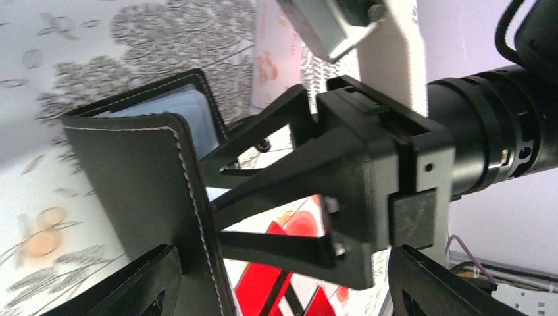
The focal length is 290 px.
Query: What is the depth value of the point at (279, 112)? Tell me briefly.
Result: 15.7 cm, roughly.
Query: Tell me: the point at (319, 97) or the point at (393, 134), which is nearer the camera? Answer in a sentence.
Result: I'd say the point at (393, 134).
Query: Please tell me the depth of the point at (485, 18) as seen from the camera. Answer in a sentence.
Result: It's 49.4 cm away.
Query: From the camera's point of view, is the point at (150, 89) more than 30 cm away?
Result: No
